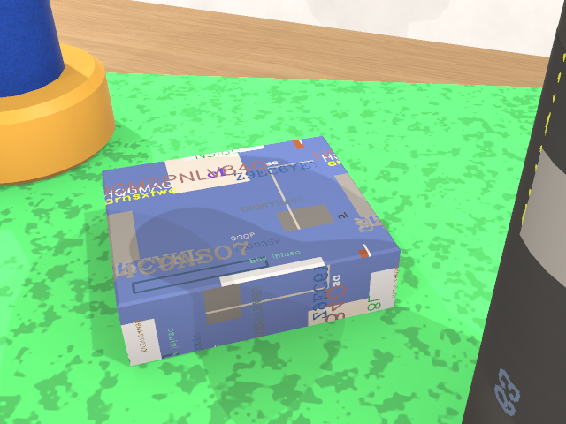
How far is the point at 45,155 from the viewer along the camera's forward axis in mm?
274

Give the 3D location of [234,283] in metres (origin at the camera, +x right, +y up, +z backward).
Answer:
(-0.014, -0.021, -0.190)

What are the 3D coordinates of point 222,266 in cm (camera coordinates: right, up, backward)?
(-1.8, -1.6, -19.5)

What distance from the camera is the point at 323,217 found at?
0.701ft

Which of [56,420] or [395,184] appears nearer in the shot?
[56,420]

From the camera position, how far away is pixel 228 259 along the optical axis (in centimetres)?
19.7

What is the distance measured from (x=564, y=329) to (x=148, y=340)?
12.2 cm

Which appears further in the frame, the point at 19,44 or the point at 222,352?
the point at 19,44

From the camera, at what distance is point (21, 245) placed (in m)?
0.25

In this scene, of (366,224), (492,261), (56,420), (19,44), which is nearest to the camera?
(56,420)

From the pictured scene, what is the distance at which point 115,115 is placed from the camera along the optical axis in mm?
331

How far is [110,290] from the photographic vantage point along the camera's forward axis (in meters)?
0.23

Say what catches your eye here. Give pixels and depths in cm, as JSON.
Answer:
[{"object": "box", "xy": [241, 247], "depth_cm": 20.2}]

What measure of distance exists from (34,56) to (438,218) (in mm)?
179

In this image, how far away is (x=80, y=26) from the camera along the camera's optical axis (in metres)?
0.44

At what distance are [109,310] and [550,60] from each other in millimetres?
161

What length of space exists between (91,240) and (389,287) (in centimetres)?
11.6

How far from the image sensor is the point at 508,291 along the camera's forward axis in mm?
127
